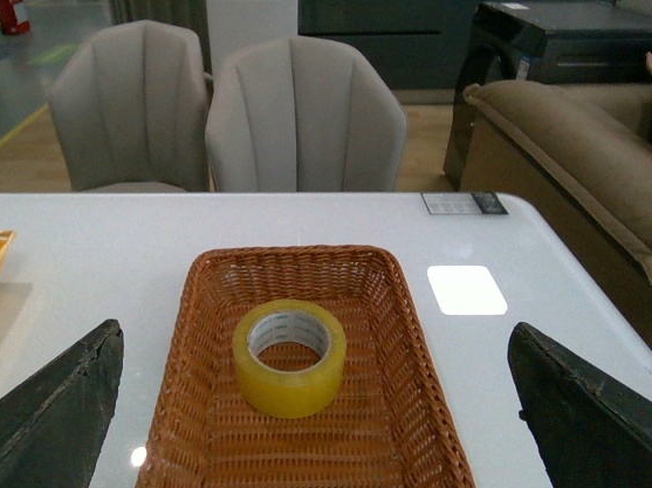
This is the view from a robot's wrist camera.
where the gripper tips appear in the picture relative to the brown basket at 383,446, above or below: above
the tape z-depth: 16.5 inches
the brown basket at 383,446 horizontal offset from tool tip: right 3.4 inches
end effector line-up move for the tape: left 0.3 inches, then down 10.6 inches
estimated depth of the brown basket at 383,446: 16.6 inches
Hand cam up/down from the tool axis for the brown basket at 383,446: down
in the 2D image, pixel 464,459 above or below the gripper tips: below
